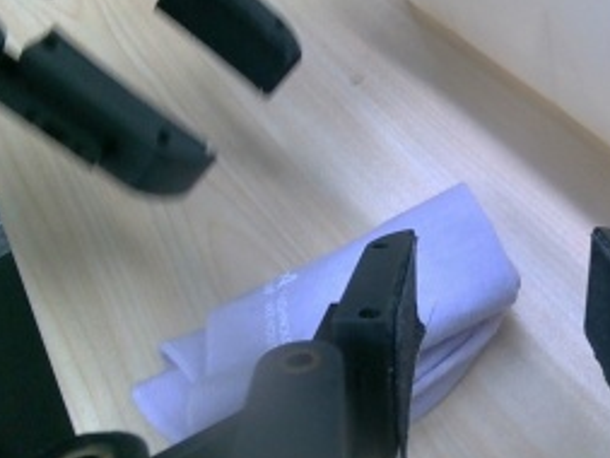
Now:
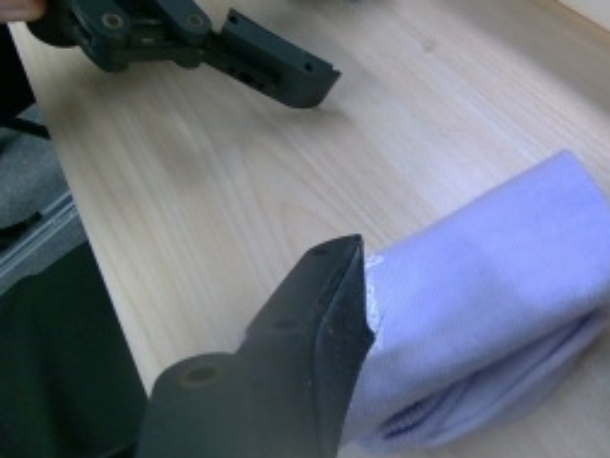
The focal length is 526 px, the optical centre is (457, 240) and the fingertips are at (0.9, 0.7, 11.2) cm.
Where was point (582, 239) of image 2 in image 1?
[468, 263]
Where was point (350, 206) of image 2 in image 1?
[274, 225]
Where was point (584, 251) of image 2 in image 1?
[470, 273]
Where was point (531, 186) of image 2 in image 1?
[431, 214]
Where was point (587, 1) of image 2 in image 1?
[496, 49]
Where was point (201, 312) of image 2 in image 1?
[125, 323]
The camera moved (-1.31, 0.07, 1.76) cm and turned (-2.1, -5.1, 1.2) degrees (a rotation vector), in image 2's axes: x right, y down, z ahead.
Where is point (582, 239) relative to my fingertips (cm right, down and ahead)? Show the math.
Match in image 1: (468, 263)
Lens distortion: small
Without the rotation = (468, 263) rotated by (2.1, 5.1, -1.2) degrees = (515, 243)
Disparity in x = 515 − 582 = -67 px
Pixels from centre = 515 − 457 = 58 px
Depth = (focal length × move right − pixels from centre × move ahead) / disparity = (526 × (-1.31) − 58 × 1.76) / (-67) = (-689.06 − 102.08) / (-67) = -791.14 / (-67) = 11.8 cm
Right of the camera = (x − centre x) × depth / focal length = (582 − 457) × 11.8 / 526 = 2.8 cm
Down from the camera = (y − centre y) × depth / focal length = (239 − 240) × 11.8 / 526 = 0.0 cm
Offset = (right, down, depth) − fingertips = (2.8, 0.0, 11.8) − (0.9, 0.7, 11.2) = (1.9, -0.7, 0.6) cm
Between the fingers? maybe
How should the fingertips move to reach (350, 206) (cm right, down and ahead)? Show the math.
Match in image 1: (274, 225)
Lens distortion: small
Without the rotation = (274, 225) rotated by (2.1, 5.1, -1.2) degrees = (324, 210)
Disparity in x = 324 − 350 = -26 px
Pixels from centre = 324 − 457 = -133 px
Depth = (focal length × move right − pixels from centre × move ahead) / disparity = (526 × (-1.31) − (-133) × 1.76) / (-26) = (-689.06 − (-234.08)) / (-26) = -454.98 / (-26) = 17.5 cm
Right of the camera = (x − centre x) × depth / focal length = (350 − 457) × 17.5 / 526 = -3.6 cm
Down from the camera = (y − centre y) × depth / focal length = (206 − 240) × 17.5 / 526 = -1.1 cm
Offset = (right, down, depth) − fingertips = (-3.6, -1.1, 17.5) − (0.9, 0.7, 11.2) = (-4.5, -1.8, 6.3) cm
Between the fingers? no
